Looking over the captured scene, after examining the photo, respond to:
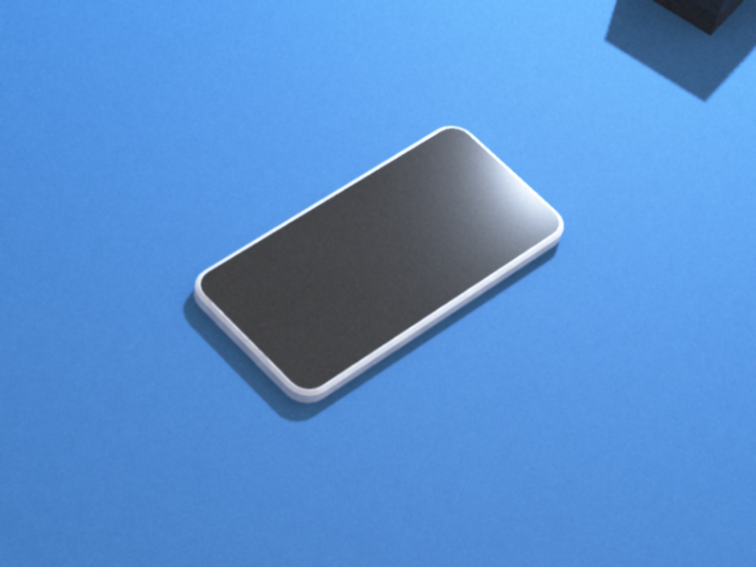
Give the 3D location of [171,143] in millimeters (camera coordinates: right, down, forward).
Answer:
(-90, -61, 1063)

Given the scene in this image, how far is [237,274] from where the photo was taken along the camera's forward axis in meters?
1.014

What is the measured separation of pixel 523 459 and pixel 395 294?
90mm

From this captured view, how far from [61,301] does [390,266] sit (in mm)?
139

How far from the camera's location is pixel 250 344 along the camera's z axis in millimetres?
993

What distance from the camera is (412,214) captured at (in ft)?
3.439

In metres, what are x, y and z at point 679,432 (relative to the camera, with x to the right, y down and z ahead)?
(0.125, 0.061, 1.009)

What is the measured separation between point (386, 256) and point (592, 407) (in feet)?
0.354

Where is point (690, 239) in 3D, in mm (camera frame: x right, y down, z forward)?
(137, -19, 1074)

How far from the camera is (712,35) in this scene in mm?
1154

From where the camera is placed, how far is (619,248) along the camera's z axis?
1.065 metres

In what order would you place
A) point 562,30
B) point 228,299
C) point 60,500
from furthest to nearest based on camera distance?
point 562,30 > point 228,299 > point 60,500

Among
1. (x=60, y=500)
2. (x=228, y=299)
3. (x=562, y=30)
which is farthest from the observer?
(x=562, y=30)

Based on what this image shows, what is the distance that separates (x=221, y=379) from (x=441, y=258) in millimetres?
113

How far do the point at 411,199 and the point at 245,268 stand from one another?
8.4cm

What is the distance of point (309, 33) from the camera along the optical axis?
3.659 ft

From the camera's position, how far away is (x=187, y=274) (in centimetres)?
102.0

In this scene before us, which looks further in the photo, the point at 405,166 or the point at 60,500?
the point at 405,166

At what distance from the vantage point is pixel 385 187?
105.5 cm

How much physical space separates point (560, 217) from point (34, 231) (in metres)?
0.227

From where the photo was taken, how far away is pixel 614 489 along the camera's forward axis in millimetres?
986

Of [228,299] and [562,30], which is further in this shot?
[562,30]

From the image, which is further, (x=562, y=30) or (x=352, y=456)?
(x=562, y=30)
